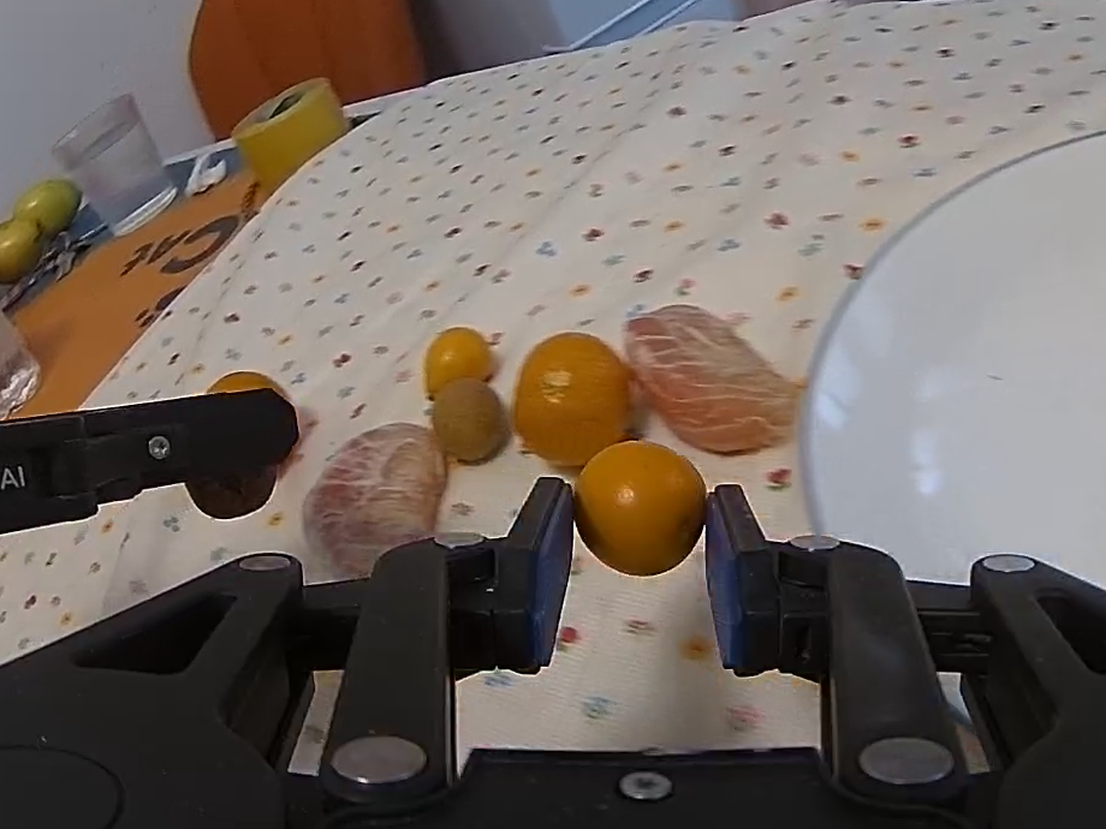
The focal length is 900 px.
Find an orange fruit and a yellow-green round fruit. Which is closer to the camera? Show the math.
Orange fruit: at (642, 494), depth ≈ 13.5 cm
Yellow-green round fruit: at (469, 418), depth ≈ 28.4 cm
Compare the depths: 13.5 < 28.4
Answer: orange fruit
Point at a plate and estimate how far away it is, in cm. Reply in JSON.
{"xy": [1010, 364], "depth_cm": 23.1}
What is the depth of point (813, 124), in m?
0.38
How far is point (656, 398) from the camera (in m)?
0.26
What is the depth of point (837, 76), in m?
0.41
